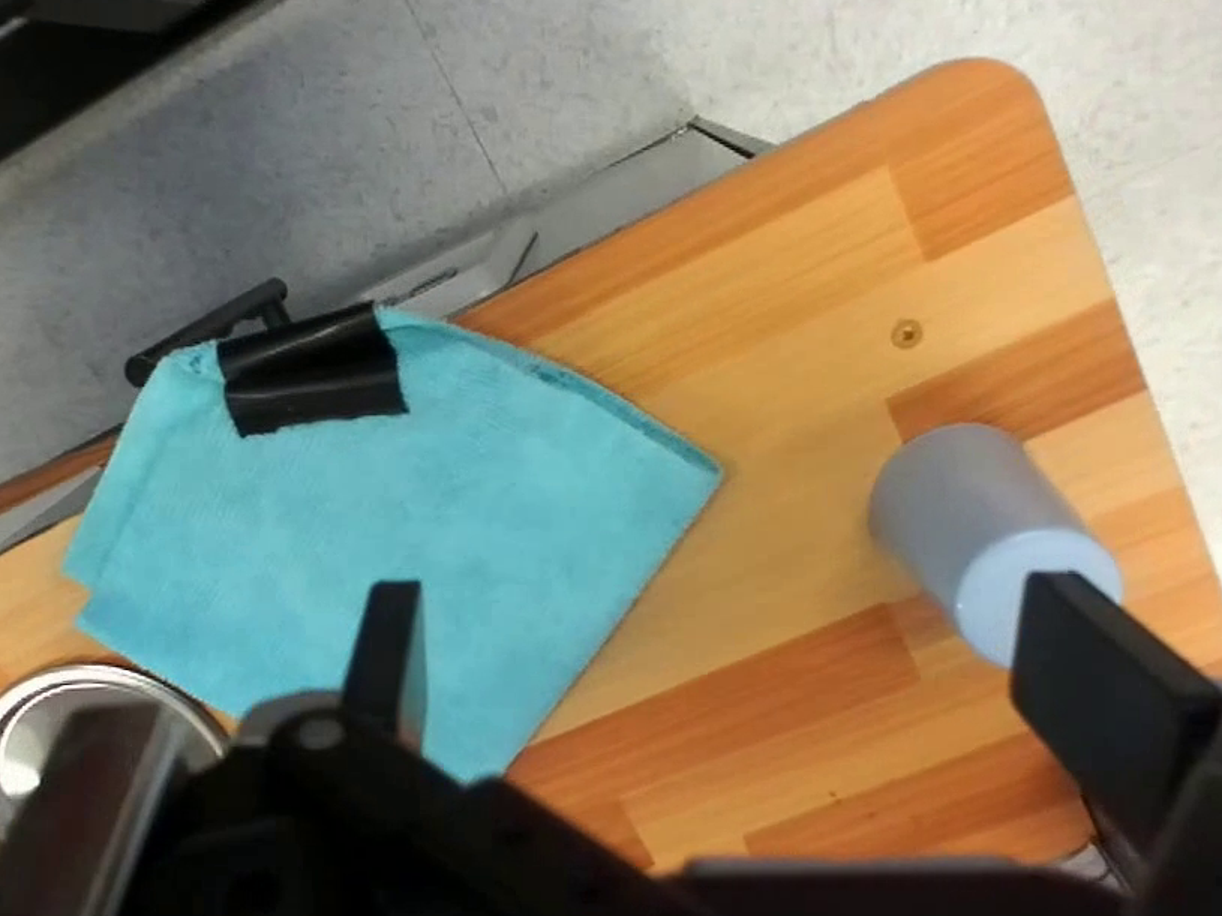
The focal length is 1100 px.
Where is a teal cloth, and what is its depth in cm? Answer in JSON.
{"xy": [516, 496], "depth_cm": 32.9}
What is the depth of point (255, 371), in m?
0.315
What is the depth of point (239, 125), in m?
0.911
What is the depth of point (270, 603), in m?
0.348
